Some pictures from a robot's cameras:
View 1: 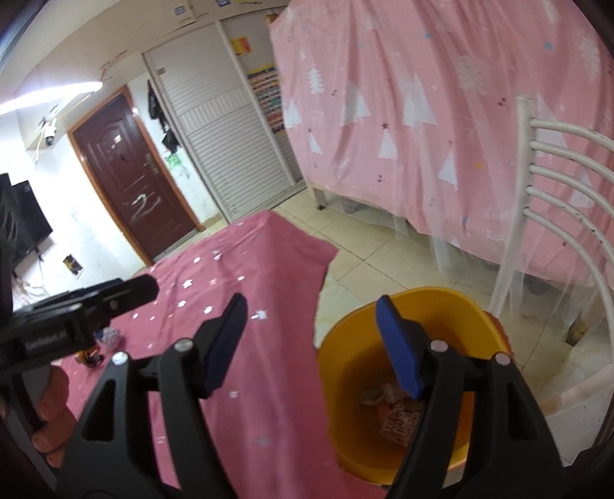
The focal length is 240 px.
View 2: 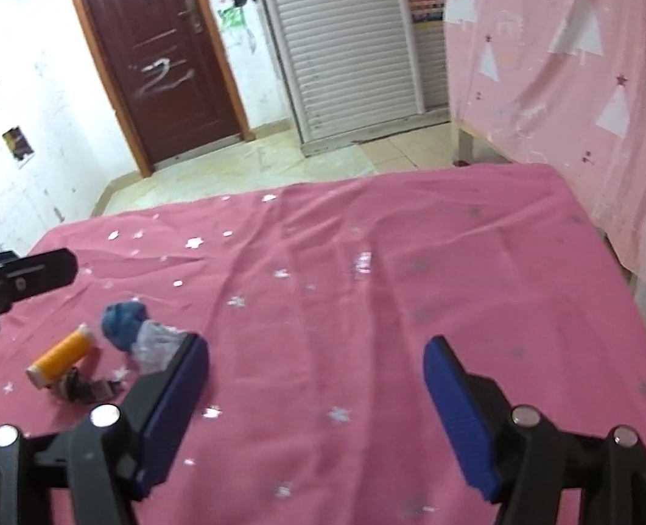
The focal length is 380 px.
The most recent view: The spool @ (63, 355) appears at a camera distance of 19.5 cm.
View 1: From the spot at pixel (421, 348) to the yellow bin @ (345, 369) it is 28.2 cm.
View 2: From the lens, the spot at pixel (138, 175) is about 258.8 cm away.
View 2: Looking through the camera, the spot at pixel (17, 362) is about 22.4 cm away.
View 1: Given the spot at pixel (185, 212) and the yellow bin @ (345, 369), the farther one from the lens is the spot at pixel (185, 212).
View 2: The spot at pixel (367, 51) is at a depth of 183.1 cm.
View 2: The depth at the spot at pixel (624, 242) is 77.0 cm.
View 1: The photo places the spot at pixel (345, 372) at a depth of 31.4 cm.
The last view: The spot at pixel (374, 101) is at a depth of 203.3 cm.
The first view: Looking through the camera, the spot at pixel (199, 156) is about 181.6 cm away.
